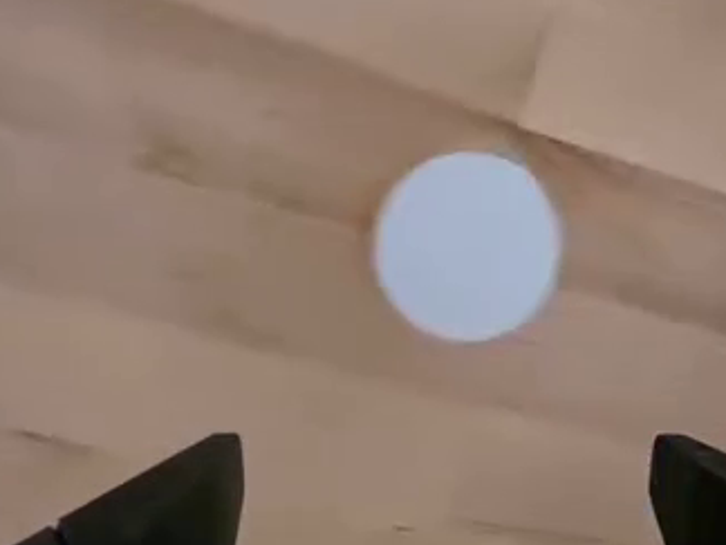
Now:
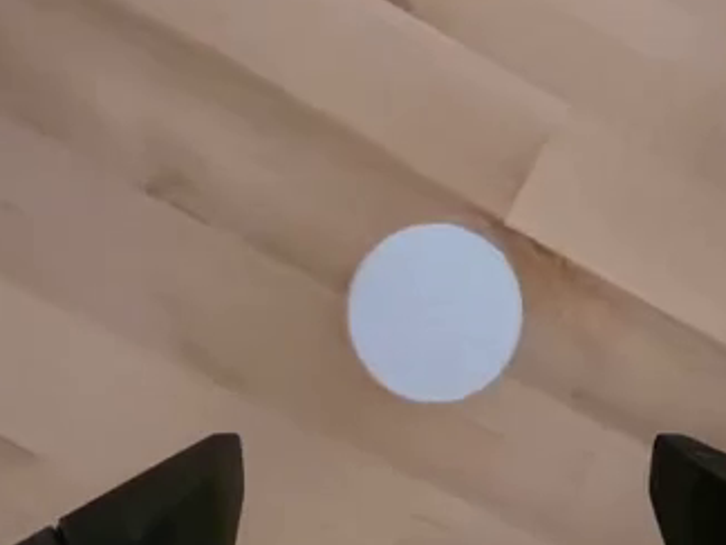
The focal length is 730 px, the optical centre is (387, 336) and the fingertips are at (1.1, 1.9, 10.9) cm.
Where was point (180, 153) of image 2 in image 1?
[173, 122]
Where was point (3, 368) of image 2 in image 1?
[36, 373]
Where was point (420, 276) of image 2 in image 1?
[445, 214]
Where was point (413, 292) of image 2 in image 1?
[445, 235]
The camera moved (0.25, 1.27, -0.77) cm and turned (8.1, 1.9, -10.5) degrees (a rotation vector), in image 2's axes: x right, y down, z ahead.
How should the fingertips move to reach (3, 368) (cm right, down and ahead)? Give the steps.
Match in image 1: (36, 373)
Lens distortion: small
Without the rotation = (36, 373) rotated by (-8.1, -1.9, 10.5) degrees = (-9, 410)
Shift in y = 410 - 368 = 42 px
Pixels from centre = 410 - 336 = 74 px
Depth = (focal length * move down - pixels from centre * move ahead) / shift = (730 * 1.27 - 74 * (-0.77)) / 42 = (927.1 - (-56.98)) / 42 = 984.08 / 42 = 23.4 cm
Right of the camera = (x - centre x) * depth / focal length = (3 - 387) * 23.4 / 730 = -12.3 cm
Down from the camera = (y - centre y) * depth / focal length = (368 - 336) * 23.4 / 730 = 1.0 cm
Offset = (right, down, depth) - fingertips = (-12.3, 1.0, 23.4) - (1.1, 1.9, 10.9) = (-13.4, -0.9, 12.5) cm
Would the fingertips close on that exact spot? no
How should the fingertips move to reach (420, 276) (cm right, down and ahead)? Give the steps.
Match in image 1: (445, 214)
Lens distortion: small
Without the rotation = (445, 214) rotated by (-8.1, -1.9, 10.5) degrees = (432, 328)
Shift in y = 328 - 276 = 52 px
Pixels from centre = 328 - 336 = -8 px
Depth = (focal length * move down - pixels from centre * move ahead) / shift = (730 * 1.27 - (-8) * (-0.77)) / 52 = (927.1 - 6.16) / 52 = 920.94 / 52 = 17.7 cm
Right of the camera = (x - centre x) * depth / focal length = (420 - 387) * 17.7 / 730 = 0.8 cm
Down from the camera = (y - centre y) * depth / focal length = (276 - 336) * 17.7 / 730 = -1.5 cm
Offset = (right, down, depth) - fingertips = (0.8, -1.5, 17.7) - (1.1, 1.9, 10.9) = (-0.3, -3.4, 6.8) cm
Would the fingertips close on that exact spot? no
